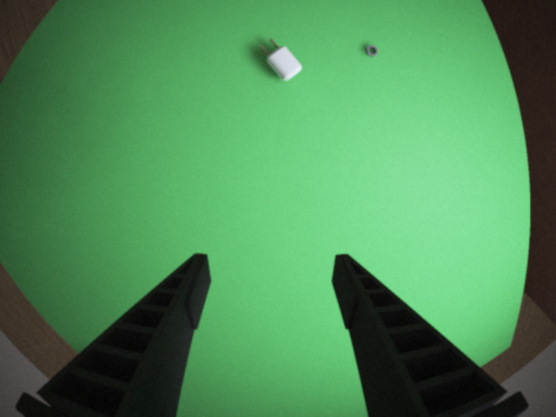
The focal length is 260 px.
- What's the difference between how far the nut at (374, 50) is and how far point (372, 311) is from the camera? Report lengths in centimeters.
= 17.9
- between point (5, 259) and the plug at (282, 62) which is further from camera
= point (5, 259)
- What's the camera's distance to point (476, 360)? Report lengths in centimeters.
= 50.1
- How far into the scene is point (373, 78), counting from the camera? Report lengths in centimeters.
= 25.9
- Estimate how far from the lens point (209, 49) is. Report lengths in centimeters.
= 24.6
